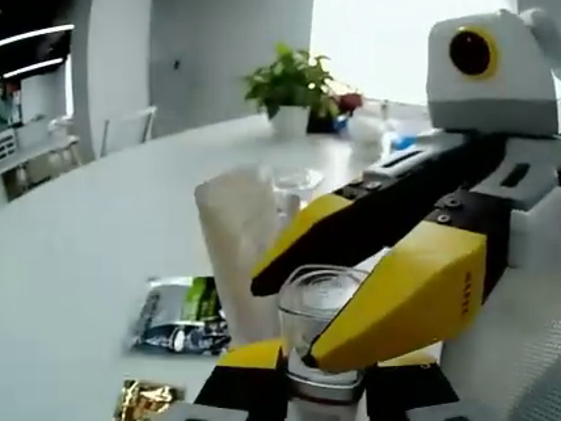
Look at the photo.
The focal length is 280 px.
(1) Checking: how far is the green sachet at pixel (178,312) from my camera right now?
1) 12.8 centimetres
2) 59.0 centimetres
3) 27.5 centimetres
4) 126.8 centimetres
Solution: 3) 27.5 centimetres
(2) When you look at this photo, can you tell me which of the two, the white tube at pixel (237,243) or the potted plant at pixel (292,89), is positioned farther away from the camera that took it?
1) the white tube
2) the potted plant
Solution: 2) the potted plant
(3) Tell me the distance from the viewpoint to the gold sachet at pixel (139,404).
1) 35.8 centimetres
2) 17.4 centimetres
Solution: 2) 17.4 centimetres
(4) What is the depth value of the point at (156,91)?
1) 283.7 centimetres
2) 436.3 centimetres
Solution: 1) 283.7 centimetres
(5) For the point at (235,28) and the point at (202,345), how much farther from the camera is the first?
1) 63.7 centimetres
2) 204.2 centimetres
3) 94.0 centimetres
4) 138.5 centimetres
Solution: 2) 204.2 centimetres
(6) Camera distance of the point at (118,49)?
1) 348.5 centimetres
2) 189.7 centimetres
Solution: 2) 189.7 centimetres
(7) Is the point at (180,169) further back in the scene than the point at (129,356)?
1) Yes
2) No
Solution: 1) Yes
